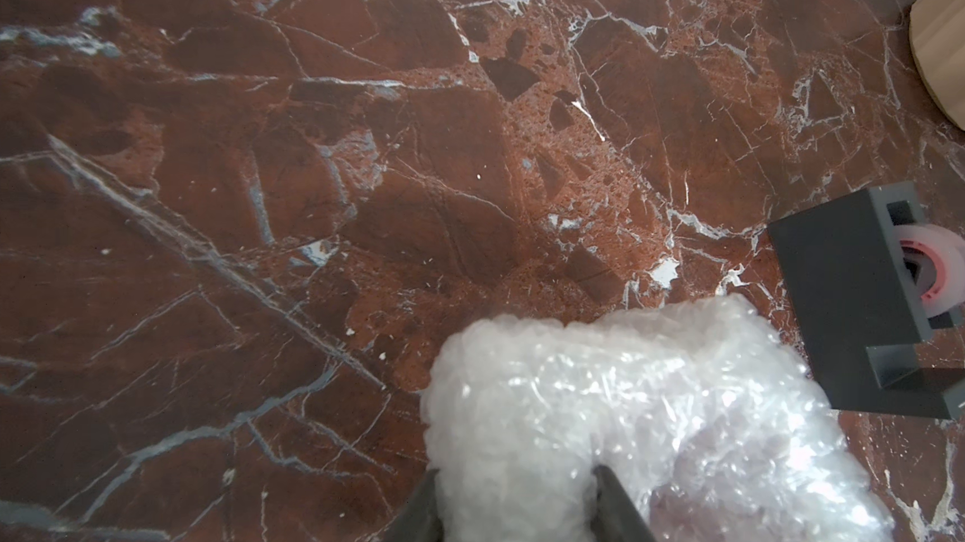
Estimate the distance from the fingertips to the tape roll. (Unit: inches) Approx. 9.5 in
